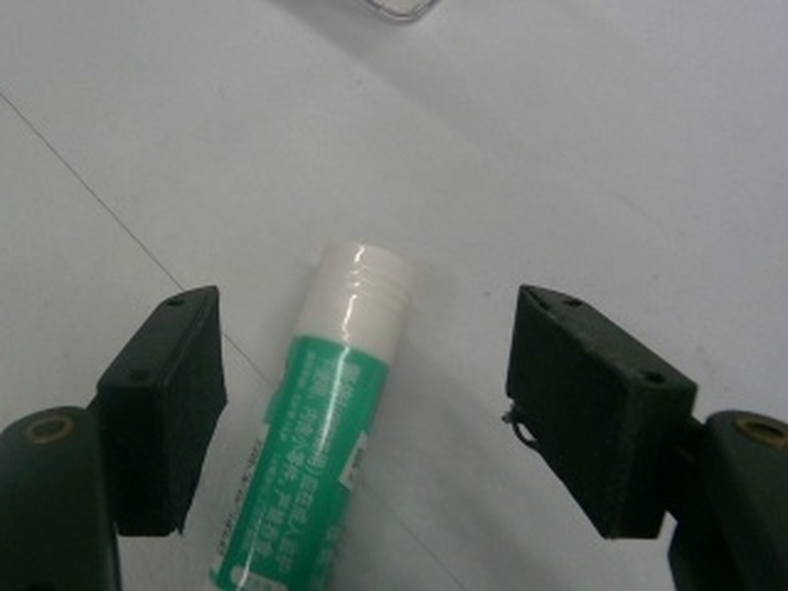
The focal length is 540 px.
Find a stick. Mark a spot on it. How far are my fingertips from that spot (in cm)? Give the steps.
Where the fingertips would meet: pixel (361, 325), depth ≈ 11.2 cm
Stick: pixel (321, 454), depth ≈ 11.6 cm
Forward = object depth − fingertip depth = 11.6 − 11.2 = 0.4 cm
Right of the fingertips ≈ -0.8 cm
Down from the fingertips ≈ 2.8 cm
Distance = √(forward² + right² + down²) = √(0.4² + (-0.8)² + 2.8²) = 2.9 cm
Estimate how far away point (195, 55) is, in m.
0.18
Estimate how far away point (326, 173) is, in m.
0.17
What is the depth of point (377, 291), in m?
0.13
